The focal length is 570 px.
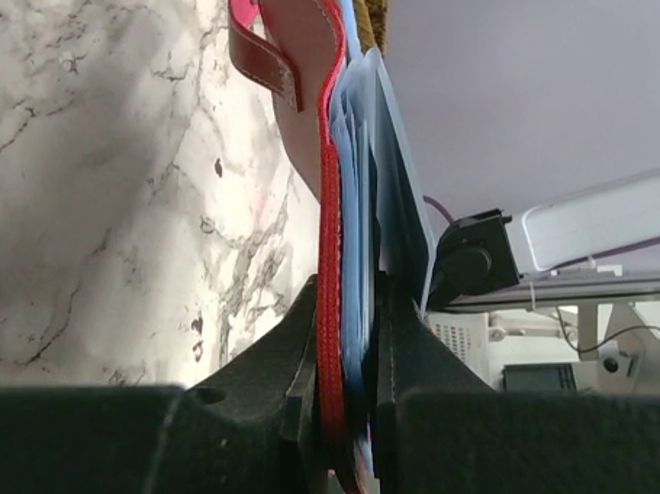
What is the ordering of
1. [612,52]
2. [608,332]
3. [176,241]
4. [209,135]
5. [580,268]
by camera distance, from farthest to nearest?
[608,332], [580,268], [612,52], [209,135], [176,241]

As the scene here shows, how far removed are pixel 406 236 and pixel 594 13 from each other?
0.654m

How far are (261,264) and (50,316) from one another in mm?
164

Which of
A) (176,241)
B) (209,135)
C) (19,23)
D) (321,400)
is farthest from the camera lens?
(209,135)

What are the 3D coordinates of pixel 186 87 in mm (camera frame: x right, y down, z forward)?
(-65, -73, 264)

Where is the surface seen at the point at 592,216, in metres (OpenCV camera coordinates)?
(0.221, -0.025, 0.458)

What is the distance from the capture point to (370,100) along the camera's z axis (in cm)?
12.6

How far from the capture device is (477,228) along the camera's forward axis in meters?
0.482

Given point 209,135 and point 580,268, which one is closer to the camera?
point 209,135

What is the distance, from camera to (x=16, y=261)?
169 mm

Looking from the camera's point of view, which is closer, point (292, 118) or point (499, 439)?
point (499, 439)

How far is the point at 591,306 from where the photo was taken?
905mm

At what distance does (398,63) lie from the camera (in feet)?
2.372

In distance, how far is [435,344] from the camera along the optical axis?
3.74 inches

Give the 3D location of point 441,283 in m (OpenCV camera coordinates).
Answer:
(0.097, 0.031, 0.490)

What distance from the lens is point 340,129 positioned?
0.383ft

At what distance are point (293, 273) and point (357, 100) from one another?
270mm

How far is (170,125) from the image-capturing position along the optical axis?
0.250 m

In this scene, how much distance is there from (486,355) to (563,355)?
2217 mm

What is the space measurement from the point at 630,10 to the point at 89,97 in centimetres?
65.7

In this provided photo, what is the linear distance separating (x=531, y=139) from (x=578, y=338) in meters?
0.391

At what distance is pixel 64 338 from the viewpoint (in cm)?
18.5

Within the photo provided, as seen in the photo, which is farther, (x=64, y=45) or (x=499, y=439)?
(x=64, y=45)
